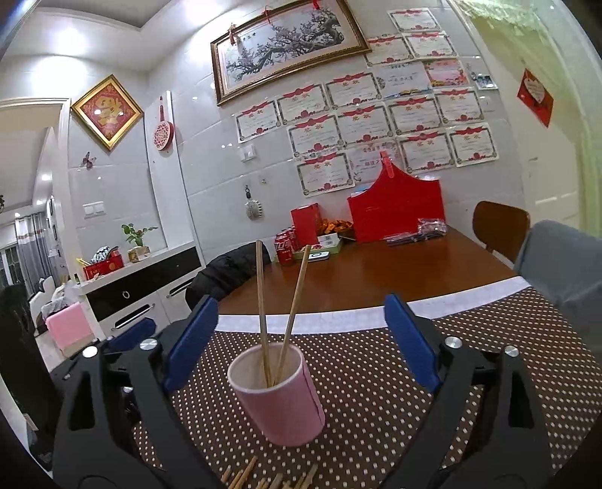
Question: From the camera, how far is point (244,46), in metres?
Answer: 1.09 metres

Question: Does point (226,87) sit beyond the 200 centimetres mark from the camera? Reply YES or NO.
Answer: NO

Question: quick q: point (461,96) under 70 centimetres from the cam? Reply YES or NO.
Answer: NO

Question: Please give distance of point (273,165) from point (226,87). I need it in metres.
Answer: 0.62 metres

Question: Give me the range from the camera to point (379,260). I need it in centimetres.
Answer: 71 centimetres

